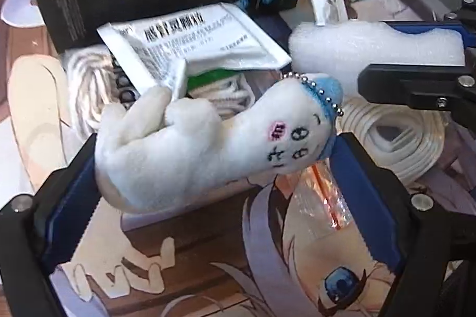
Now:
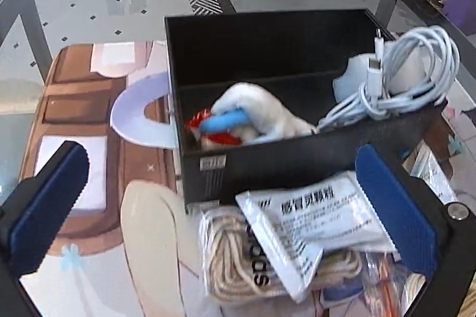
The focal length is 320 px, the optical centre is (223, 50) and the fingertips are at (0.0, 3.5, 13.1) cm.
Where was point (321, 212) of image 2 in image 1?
[191, 37]
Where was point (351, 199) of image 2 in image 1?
[223, 22]
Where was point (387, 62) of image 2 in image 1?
out of view
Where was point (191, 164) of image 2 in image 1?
out of view
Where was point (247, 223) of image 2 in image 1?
[112, 56]
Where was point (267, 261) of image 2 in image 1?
[134, 89]
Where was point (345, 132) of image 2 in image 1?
out of view
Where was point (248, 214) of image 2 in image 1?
[110, 44]
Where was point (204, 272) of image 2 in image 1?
[71, 112]
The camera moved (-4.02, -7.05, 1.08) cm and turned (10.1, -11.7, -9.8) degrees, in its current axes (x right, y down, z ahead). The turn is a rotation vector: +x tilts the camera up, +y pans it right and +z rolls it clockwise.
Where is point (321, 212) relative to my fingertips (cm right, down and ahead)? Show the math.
In image 1: (191, 37)
Lens distortion: too large to triangulate
Depth ≈ 16.2 cm
Right of the camera ≈ 5.7 cm
Down from the camera ≈ 9.4 cm
From the fingertips = (right, down, depth) − fingertips = (5.7, 9.4, 16.2) − (0.0, 3.5, 13.1) = (5.7, 5.9, 3.1) cm
Would the fingertips close on that exact spot? no
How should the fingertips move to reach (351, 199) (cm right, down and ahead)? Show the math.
In image 1: (223, 22)
Lens distortion: too large to triangulate
Depth ≈ 16.5 cm
Right of the camera ≈ 7.6 cm
Down from the camera ≈ 8.9 cm
From the fingertips = (right, down, depth) − fingertips = (7.6, 8.9, 16.5) − (0.0, 3.5, 13.1) = (7.6, 5.4, 3.4) cm
Would the fingertips close on that exact spot? no
